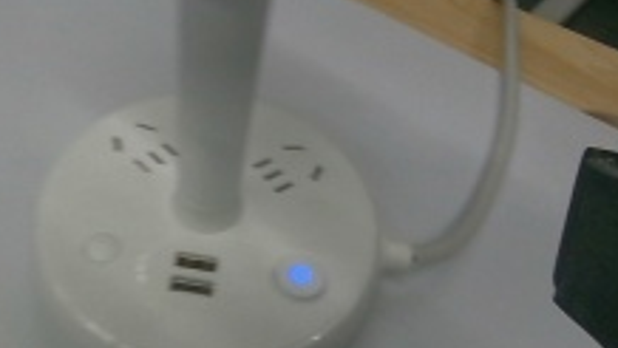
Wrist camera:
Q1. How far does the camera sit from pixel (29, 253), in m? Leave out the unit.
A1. 0.215

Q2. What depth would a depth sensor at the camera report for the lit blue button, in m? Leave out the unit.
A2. 0.195

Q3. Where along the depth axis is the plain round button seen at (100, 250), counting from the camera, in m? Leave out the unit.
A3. 0.189

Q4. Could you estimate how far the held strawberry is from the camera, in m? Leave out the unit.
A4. No held strawberry in view.

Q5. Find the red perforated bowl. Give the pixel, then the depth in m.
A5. Red perforated bowl not found.

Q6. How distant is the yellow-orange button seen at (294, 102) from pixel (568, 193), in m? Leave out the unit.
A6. No yellow-orange button in view.

